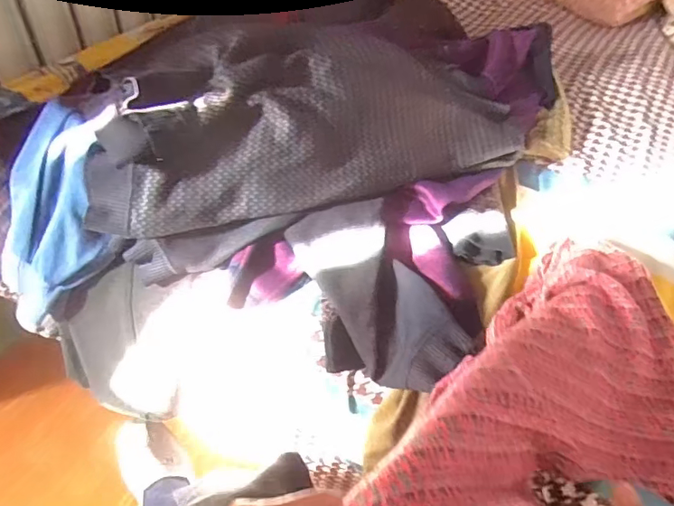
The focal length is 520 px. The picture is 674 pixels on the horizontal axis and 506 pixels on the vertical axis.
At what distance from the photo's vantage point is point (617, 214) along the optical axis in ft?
2.403

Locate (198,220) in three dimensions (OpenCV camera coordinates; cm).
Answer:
(-15.9, -3.7, 59.8)

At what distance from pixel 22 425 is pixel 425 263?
0.840 metres

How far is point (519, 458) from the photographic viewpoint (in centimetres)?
41.0

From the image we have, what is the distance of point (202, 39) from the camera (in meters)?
0.698

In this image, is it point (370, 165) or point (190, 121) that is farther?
point (370, 165)

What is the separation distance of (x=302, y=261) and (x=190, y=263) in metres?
0.133

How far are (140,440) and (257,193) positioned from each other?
44.8cm

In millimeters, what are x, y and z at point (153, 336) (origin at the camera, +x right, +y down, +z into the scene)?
(-240, 109, 684)

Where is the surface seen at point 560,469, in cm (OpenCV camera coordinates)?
(18.3, 17.7, 42.8)

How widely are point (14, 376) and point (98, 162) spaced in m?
0.769

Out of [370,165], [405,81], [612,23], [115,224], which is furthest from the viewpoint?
[612,23]

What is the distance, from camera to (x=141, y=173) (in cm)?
57.2

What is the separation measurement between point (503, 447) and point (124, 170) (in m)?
0.461

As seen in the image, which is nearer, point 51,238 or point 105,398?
point 51,238

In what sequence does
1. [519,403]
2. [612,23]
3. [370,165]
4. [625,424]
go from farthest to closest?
[612,23] > [370,165] > [625,424] > [519,403]

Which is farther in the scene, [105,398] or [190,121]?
[105,398]

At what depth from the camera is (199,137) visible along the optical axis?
581mm

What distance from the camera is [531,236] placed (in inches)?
27.93

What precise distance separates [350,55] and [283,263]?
0.292 m

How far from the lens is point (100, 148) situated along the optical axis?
22.55 inches

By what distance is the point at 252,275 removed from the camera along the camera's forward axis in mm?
618

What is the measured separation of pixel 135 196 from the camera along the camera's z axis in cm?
57.8
